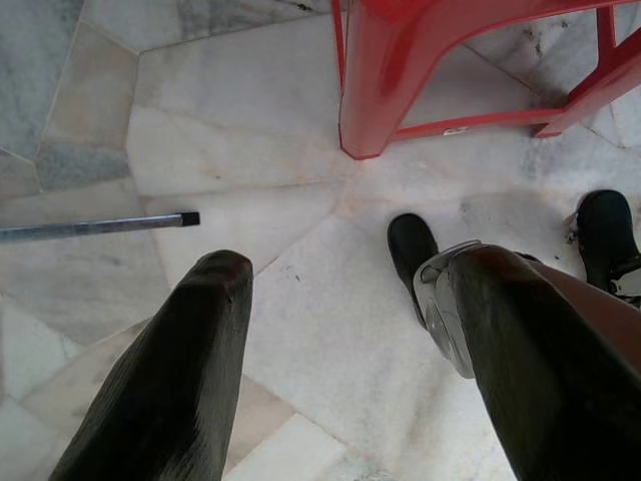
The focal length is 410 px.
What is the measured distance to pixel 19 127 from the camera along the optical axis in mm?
694

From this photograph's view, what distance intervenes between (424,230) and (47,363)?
0.706 meters

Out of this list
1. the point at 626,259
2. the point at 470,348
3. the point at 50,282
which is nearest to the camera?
the point at 470,348

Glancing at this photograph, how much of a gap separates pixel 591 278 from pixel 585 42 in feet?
1.163

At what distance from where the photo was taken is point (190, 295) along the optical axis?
7.4cm

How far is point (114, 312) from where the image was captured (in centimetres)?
70.8

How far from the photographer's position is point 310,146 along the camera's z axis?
64.5 centimetres

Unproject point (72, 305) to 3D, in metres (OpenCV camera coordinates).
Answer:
(-0.445, 0.109, 0.717)

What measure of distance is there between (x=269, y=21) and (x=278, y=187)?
0.845 ft

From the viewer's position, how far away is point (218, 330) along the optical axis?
69 millimetres

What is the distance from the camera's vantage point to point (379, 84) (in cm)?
32.8

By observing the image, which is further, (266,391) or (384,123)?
(266,391)

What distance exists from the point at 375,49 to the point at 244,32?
44.1cm

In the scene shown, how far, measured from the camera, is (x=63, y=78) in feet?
2.219

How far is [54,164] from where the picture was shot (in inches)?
27.30

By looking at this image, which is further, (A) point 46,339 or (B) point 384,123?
(A) point 46,339

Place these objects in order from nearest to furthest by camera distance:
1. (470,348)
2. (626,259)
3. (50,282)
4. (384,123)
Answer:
1. (470,348)
2. (384,123)
3. (626,259)
4. (50,282)

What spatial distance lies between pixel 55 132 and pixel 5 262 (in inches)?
9.85

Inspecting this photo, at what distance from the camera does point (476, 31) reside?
226 mm

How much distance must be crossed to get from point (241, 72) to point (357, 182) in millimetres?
252

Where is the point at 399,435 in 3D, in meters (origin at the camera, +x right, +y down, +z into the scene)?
(0.123, 0.322, 0.684)

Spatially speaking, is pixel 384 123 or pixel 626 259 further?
pixel 626 259

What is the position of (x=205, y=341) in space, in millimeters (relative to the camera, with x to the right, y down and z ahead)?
(-19, 15, 64)
